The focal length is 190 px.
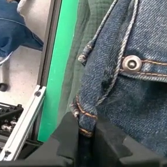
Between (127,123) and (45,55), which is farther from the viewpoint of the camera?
(45,55)

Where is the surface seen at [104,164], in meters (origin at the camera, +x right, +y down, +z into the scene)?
(0.009, 0.035, 0.079)

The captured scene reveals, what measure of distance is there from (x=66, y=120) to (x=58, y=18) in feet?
0.98

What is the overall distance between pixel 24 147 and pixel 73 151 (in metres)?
0.29

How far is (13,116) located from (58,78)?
17.9cm

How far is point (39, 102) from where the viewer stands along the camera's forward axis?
0.33 m

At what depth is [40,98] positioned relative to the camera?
33.6cm

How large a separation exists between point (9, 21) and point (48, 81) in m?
0.47

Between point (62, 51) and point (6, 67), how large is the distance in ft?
3.33

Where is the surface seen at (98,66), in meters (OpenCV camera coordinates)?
(0.007, -0.009, 0.095)

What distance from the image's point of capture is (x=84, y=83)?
0.09 m

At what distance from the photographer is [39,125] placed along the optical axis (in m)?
0.36

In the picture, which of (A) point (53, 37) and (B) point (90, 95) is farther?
(A) point (53, 37)

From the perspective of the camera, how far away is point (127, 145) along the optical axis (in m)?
0.07

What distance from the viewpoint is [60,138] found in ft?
0.22

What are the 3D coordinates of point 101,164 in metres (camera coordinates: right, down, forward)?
(0.008, 0.036, 0.082)

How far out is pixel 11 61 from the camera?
1.23 meters

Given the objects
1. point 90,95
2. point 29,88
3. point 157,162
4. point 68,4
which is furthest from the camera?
point 29,88

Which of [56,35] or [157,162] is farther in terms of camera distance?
[56,35]

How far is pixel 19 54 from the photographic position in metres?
1.23

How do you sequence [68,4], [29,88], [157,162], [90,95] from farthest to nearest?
[29,88] → [68,4] → [90,95] → [157,162]

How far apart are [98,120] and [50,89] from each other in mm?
274

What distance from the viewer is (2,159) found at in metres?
0.25
